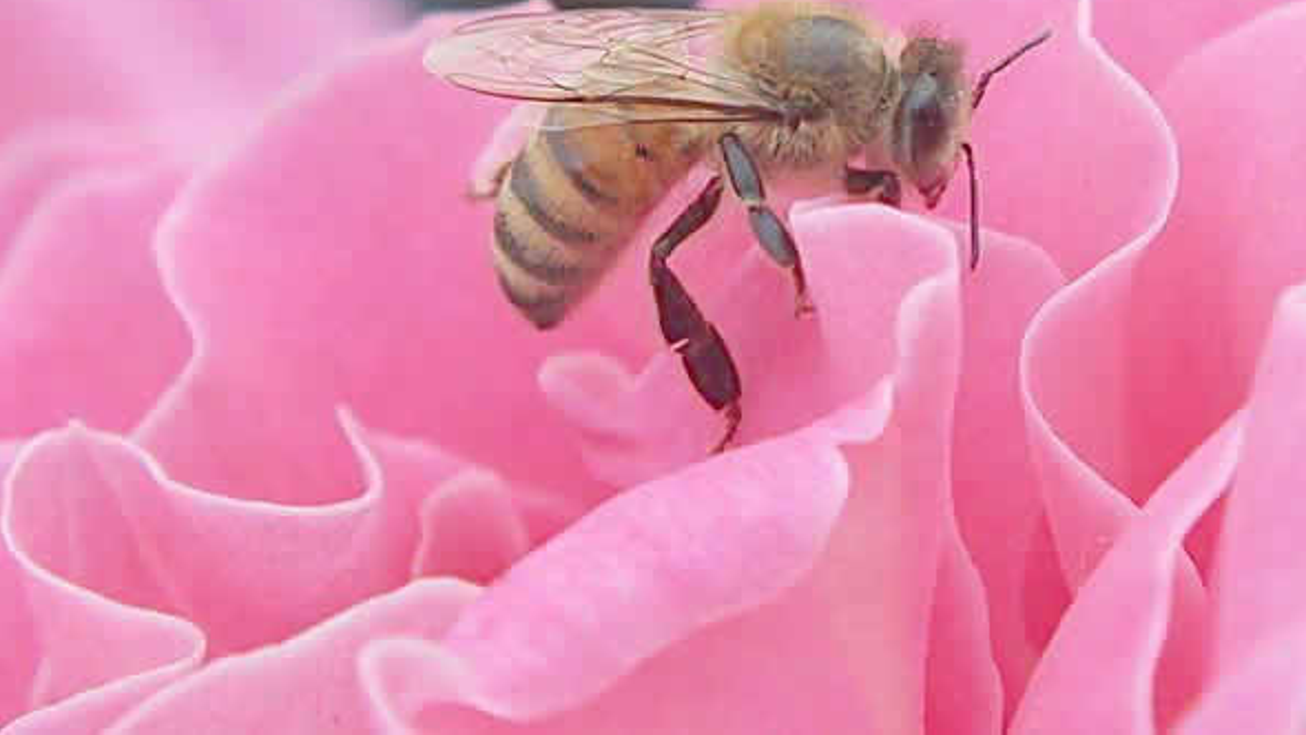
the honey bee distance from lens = 9 cm
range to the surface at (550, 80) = 8 cm
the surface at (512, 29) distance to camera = 8 cm
